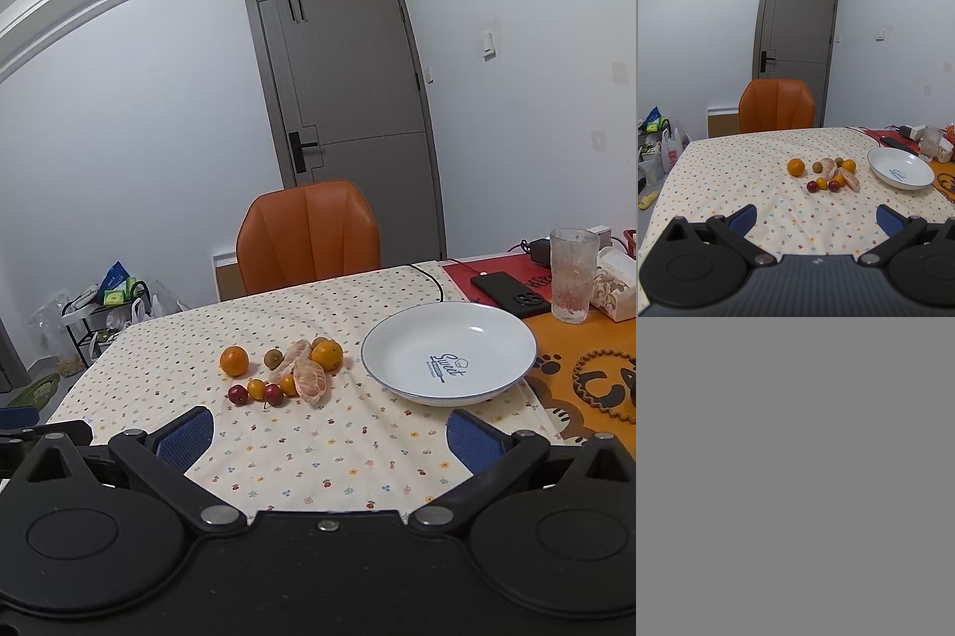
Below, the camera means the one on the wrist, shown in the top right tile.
Looking at the round orange citrus @ (795,166), how wide is it? (in cm) Round it.
Roughly 4 cm.
How far away from the viewer does the round orange citrus @ (795,166) sit? (in cm) Round it.
Roughly 43 cm.
The floral-print tablecloth @ (722,171) to the round orange citrus @ (795,166), how far? (in cm) Round it.
Roughly 20 cm.
